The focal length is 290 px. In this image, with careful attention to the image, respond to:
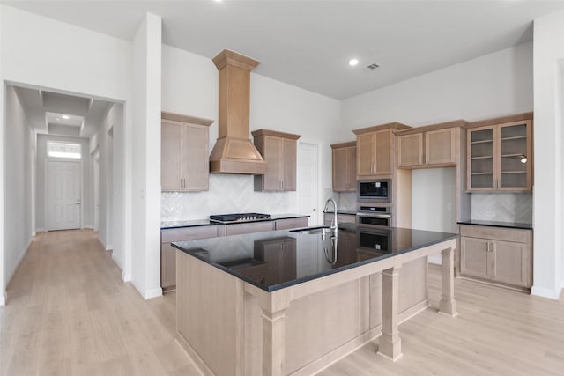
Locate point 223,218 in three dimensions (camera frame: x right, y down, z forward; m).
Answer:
(-0.86, 0.45, 4.26)

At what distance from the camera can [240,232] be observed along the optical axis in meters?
4.11

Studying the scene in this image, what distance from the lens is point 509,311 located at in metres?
3.04

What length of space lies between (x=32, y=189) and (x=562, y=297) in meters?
9.85

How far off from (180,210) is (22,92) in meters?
3.46

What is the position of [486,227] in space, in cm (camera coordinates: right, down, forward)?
(274, 53, 389)

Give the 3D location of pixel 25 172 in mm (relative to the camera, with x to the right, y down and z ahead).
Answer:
(-4896, -303, 5562)

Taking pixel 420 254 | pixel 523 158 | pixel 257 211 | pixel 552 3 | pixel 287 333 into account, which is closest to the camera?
pixel 287 333

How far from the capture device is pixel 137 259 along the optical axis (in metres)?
3.72

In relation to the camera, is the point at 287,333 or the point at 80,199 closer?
the point at 287,333

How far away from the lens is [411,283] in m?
2.87

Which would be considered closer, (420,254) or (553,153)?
(420,254)

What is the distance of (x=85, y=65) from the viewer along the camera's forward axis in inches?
144

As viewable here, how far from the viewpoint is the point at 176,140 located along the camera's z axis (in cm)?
392

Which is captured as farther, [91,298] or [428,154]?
[428,154]

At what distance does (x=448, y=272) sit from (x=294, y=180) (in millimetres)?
2996

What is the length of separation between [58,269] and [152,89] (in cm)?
326

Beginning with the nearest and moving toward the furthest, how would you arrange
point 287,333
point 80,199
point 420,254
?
1. point 287,333
2. point 420,254
3. point 80,199

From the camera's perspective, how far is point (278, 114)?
561 centimetres

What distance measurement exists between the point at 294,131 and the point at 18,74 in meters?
4.14

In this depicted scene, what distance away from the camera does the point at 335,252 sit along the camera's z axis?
2.03 metres

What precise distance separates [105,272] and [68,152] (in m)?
6.81

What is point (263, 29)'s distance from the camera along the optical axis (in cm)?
375
